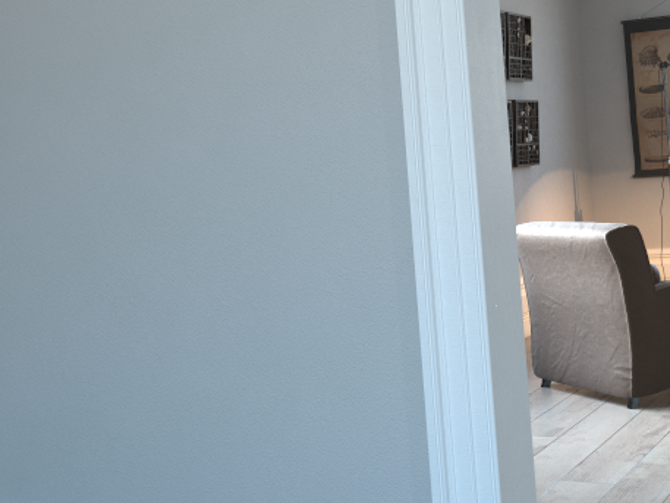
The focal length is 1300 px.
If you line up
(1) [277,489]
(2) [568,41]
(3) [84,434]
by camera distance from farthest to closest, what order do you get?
(2) [568,41], (3) [84,434], (1) [277,489]

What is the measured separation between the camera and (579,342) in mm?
6123

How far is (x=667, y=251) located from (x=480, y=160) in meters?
7.33

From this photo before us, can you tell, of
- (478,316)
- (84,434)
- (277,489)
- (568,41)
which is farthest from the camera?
(568,41)

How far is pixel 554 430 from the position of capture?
550cm

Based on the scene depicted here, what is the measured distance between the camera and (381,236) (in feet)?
8.99

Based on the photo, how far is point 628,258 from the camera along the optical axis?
5770mm

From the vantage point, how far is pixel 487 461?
8.78ft

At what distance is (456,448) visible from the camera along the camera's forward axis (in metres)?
2.69

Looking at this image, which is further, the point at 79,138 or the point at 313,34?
the point at 79,138

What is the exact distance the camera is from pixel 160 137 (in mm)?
2950

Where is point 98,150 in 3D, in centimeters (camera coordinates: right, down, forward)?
(-56, -24, 303)

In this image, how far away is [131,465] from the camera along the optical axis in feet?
10.1

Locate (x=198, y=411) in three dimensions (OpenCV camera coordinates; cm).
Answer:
(-31, 36, 297)

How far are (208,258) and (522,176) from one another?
5.68 m

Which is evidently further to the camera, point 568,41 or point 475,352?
point 568,41

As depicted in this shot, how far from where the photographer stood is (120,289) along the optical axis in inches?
120

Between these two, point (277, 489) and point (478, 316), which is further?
point (277, 489)

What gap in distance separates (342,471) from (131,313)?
2.02 feet

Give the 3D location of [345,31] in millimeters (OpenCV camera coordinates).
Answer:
(22, -462, 2731)

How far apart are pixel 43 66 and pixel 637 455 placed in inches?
114

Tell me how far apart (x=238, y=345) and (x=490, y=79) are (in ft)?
2.62

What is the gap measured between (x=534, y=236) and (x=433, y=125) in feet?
12.0
